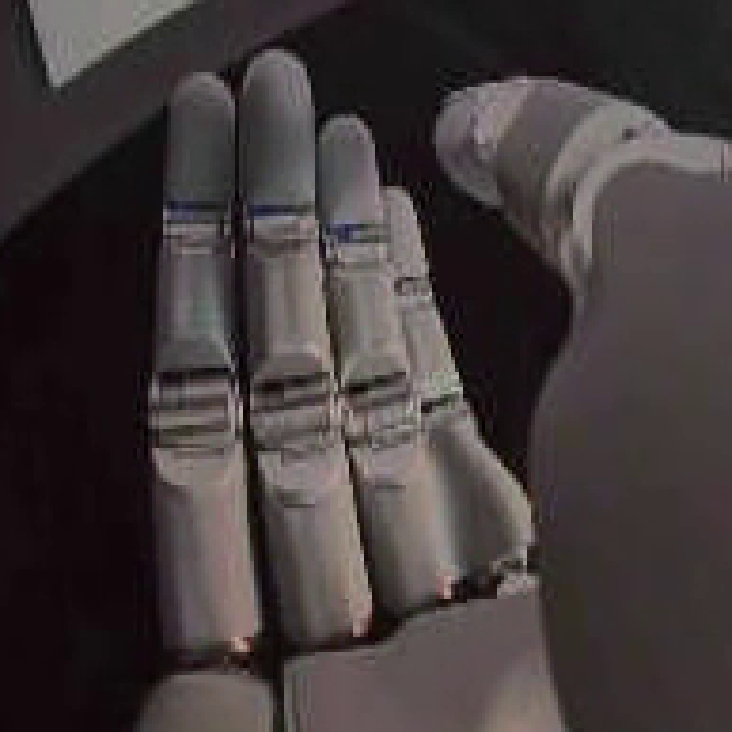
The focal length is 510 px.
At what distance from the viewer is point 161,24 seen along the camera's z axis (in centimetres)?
21.8

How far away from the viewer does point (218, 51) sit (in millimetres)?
270

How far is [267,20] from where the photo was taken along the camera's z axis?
10.97 inches

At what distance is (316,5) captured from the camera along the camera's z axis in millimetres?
302

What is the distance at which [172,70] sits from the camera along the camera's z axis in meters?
0.25

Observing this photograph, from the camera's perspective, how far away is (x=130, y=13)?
0.19 meters
